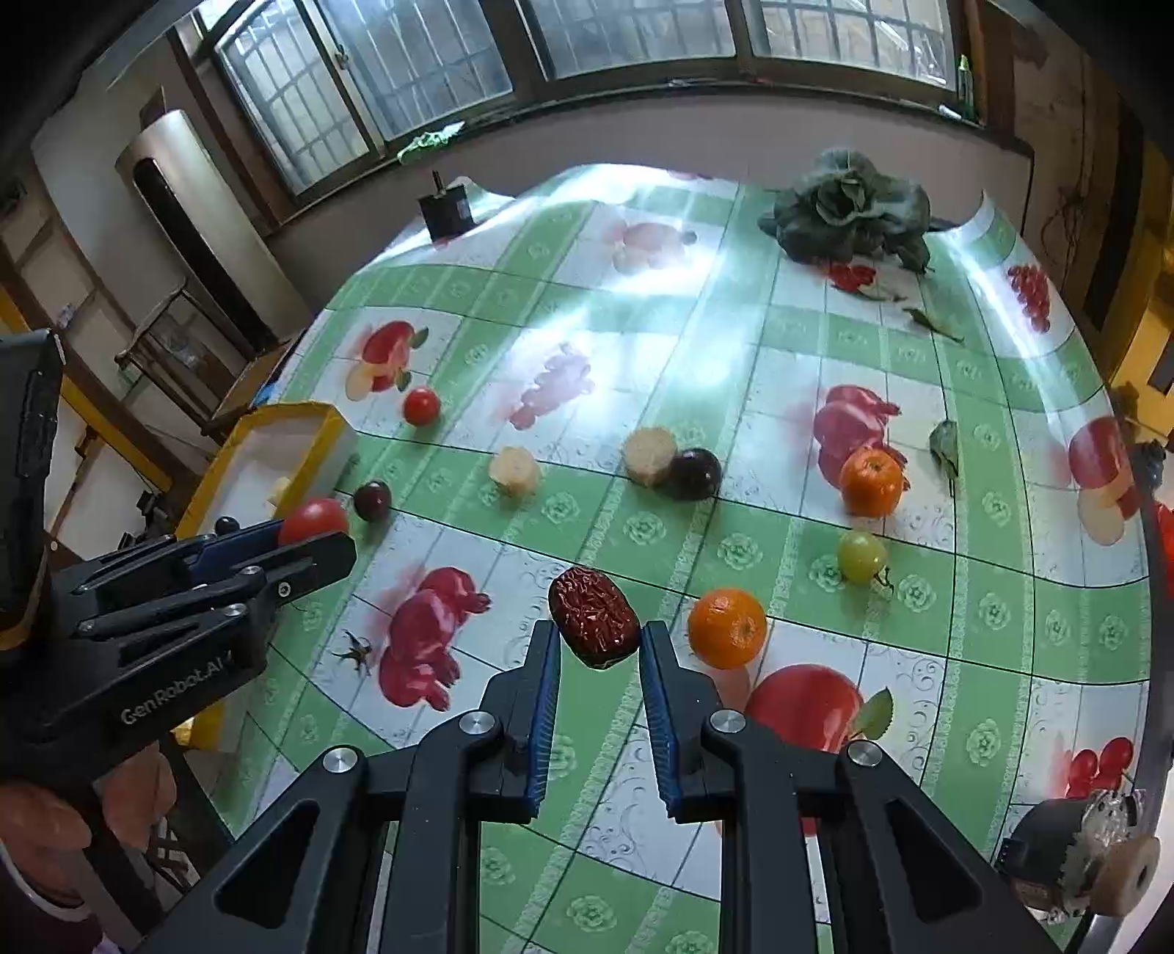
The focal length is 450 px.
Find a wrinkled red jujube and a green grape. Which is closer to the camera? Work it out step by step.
Wrinkled red jujube: at (593, 617), depth ~ 11.8 cm
Green grape: at (861, 555), depth ~ 18.7 cm
Depths: 11.8 < 18.7
Answer: wrinkled red jujube
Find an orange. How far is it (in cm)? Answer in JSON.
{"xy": [727, 628], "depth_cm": 17.8}
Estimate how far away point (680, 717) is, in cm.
8.2
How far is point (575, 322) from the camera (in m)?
0.36
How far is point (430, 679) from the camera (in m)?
0.23
